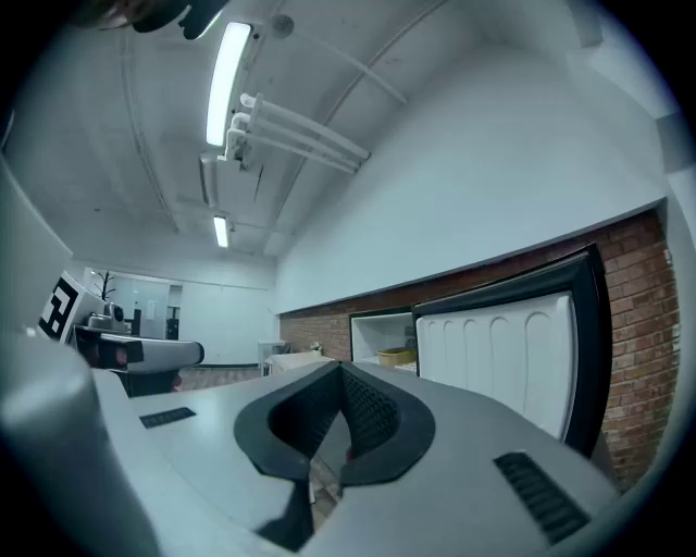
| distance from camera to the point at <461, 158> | 725 millimetres |
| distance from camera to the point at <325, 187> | 2280 millimetres |
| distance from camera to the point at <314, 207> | 2532 millimetres |
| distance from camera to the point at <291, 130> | 1270 millimetres |
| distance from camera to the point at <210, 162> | 1308 millimetres |
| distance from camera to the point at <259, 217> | 2989 millimetres |
